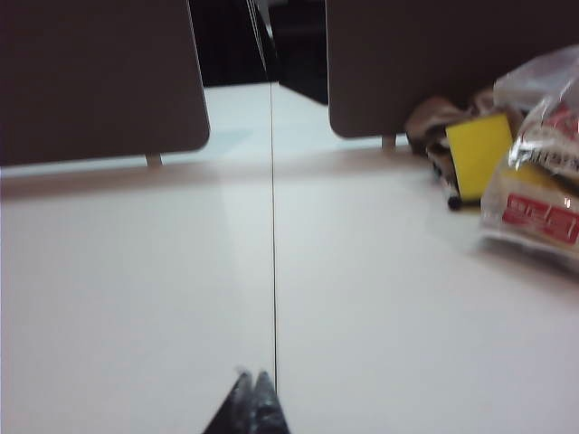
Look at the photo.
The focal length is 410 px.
The camera is separated from pixel (26, 86) by 23.7 inches.
Checking pixel (175, 195) against the yellow block seen at (479, 154), the farther from the camera turns out to be pixel (175, 195).
From where the picture was taken, pixel (467, 355) is about 11.8 inches away.
